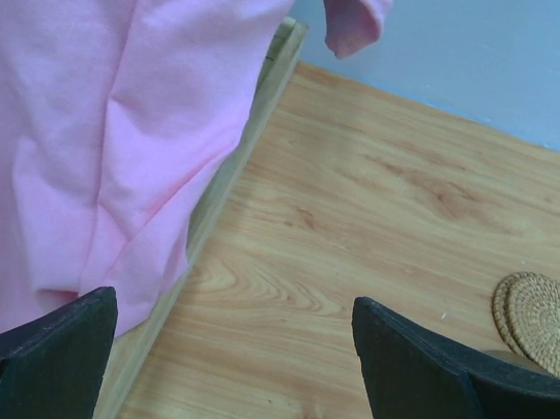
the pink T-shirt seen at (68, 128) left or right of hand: left
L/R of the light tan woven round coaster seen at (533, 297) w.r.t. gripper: right
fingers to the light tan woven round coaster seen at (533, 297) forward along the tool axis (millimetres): 123
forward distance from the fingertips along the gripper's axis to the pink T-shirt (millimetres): 96
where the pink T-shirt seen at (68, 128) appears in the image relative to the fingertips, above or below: above
